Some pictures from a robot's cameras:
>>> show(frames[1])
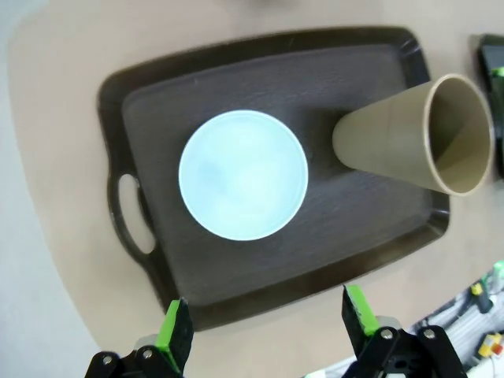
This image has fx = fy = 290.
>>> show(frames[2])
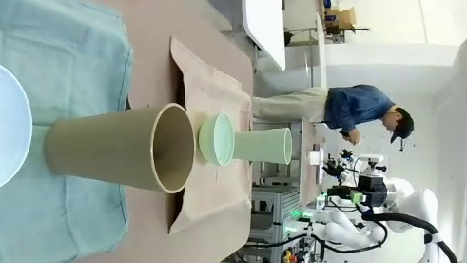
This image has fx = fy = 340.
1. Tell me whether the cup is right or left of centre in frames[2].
left
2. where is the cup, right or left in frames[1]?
right
